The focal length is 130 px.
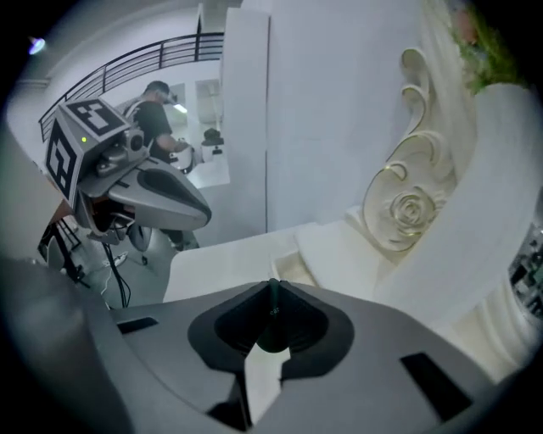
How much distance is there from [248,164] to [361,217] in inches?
28.93

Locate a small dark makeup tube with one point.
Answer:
[271,326]

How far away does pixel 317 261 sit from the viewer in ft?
0.61

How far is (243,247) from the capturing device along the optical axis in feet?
1.10

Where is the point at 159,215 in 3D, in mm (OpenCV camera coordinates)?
(-108, -3, 97)

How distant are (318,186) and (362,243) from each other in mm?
226

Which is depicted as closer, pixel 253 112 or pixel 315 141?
pixel 315 141

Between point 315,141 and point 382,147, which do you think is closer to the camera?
point 382,147

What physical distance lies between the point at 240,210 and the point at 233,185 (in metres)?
0.20

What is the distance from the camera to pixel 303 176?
45.3 centimetres

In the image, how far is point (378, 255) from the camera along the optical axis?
18.5 cm

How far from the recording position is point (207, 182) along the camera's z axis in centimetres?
82.0

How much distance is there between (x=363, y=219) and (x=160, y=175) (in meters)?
0.32

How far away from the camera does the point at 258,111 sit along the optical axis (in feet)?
2.00

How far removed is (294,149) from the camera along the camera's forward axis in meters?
0.47

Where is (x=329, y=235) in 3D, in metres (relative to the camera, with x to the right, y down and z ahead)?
(0.106, 0.032, 0.236)

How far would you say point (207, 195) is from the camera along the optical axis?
81.6cm
